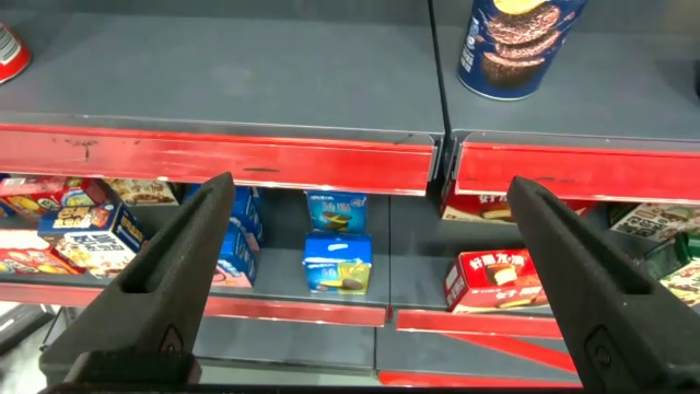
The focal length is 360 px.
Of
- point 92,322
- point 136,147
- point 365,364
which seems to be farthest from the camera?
point 365,364

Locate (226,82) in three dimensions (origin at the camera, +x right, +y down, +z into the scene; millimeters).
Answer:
(-103, -95, 297)

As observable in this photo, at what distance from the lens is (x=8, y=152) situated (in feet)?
0.916

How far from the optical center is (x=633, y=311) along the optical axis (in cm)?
7.3

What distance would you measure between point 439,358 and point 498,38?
2.589 ft

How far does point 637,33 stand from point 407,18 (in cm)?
21.9

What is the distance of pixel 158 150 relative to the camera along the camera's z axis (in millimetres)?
275

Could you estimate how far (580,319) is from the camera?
0.086m

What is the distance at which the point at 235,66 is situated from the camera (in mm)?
308

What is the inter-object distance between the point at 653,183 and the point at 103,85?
0.449 metres

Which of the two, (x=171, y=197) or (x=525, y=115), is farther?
(x=171, y=197)

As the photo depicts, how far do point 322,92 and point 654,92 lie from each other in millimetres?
278

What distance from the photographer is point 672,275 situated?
0.502 metres

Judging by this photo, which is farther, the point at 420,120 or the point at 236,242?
the point at 236,242

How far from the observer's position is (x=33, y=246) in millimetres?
540

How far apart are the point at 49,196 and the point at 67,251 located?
12.7 cm

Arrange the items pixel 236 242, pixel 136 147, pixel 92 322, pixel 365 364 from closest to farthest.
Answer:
pixel 92 322
pixel 136 147
pixel 236 242
pixel 365 364

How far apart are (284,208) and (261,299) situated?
0.171m

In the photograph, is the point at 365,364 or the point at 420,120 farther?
the point at 365,364

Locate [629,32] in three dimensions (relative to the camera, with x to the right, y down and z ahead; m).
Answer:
(0.269, -0.158, 0.342)

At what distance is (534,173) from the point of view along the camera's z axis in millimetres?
284

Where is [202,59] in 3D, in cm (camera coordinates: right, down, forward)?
(-12.9, -12.0, 31.1)

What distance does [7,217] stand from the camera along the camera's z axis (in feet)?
2.049
